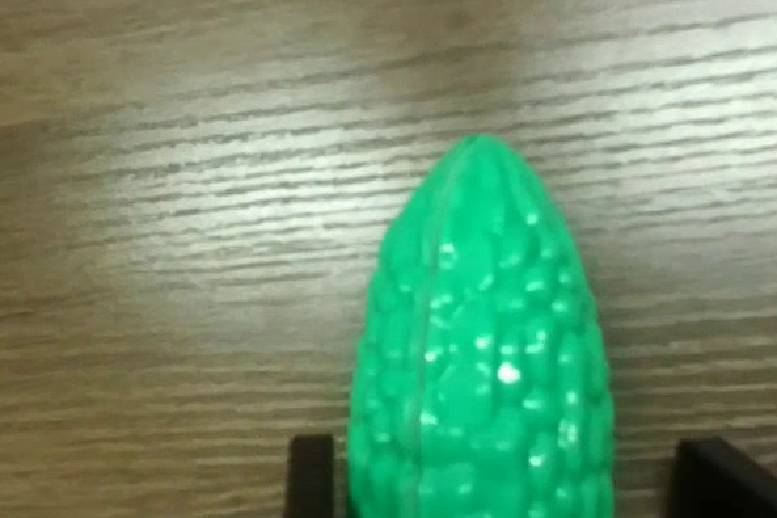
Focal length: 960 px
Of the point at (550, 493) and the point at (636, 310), the point at (550, 493) is higher.
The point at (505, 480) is 4.0 cm above the tabletop.
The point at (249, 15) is 0.0 cm above the tabletop.
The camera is 18.1 cm above the tabletop.
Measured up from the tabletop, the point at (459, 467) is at 4.0 cm.
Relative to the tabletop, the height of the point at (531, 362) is 3.8 cm.
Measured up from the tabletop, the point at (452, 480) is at 4.0 cm.
